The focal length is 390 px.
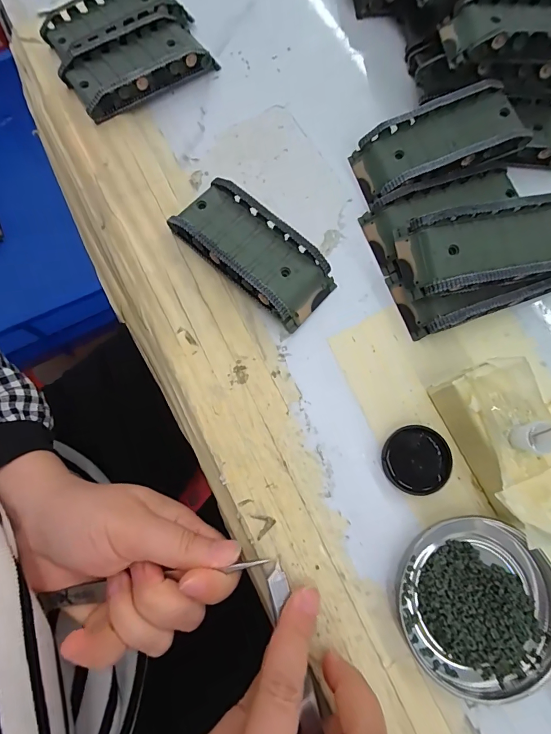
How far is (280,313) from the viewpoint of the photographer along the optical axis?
0.720 feet

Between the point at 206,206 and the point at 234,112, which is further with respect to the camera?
the point at 234,112

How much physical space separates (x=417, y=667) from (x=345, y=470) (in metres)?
0.097

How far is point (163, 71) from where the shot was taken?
258 mm

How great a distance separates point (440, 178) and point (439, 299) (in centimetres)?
7.7

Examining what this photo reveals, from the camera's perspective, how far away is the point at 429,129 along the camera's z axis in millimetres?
244

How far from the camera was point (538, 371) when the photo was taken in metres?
0.228

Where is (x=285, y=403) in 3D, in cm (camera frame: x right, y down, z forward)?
(0.6, 2.1, 22.3)

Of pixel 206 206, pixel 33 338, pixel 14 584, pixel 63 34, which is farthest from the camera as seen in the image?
pixel 33 338

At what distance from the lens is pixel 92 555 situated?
0.188 meters

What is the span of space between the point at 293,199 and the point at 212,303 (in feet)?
0.295

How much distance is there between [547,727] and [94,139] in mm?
413

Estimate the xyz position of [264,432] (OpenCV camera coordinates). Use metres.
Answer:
(-0.006, 0.037, 0.219)

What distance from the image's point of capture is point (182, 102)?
273 mm

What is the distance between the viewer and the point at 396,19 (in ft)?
0.956

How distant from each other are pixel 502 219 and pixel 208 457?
0.212 m

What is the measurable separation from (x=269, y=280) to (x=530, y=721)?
0.836 feet

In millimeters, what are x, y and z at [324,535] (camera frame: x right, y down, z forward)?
(26, 88, 205)

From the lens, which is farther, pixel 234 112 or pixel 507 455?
pixel 234 112

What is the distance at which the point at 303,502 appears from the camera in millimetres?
210

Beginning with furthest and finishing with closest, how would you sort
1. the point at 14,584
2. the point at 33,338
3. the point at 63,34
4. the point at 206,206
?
the point at 33,338
the point at 63,34
the point at 206,206
the point at 14,584

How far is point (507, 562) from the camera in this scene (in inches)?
7.93

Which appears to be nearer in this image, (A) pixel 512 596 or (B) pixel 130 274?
(A) pixel 512 596
